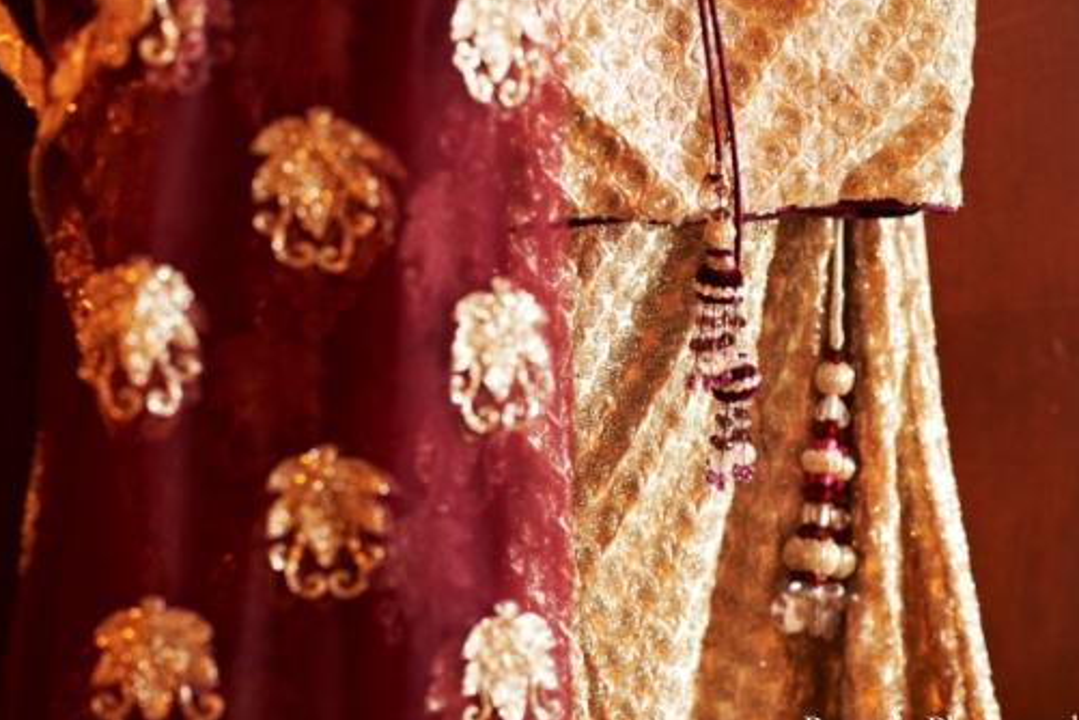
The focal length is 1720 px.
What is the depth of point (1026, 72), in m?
0.872
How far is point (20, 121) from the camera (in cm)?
64.7
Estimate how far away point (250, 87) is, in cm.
60.1
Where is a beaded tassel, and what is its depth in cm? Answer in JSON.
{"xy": [825, 488], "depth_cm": 79.5}
